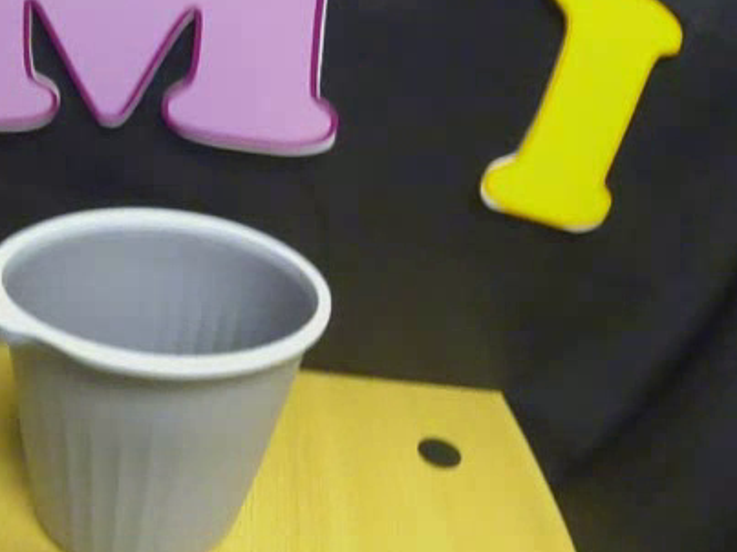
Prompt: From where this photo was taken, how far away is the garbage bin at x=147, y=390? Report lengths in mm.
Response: 249

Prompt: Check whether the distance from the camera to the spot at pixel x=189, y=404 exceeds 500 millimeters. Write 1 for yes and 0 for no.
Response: 0

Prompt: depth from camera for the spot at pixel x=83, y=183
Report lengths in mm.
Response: 471

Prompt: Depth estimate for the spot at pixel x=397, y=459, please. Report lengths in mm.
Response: 566

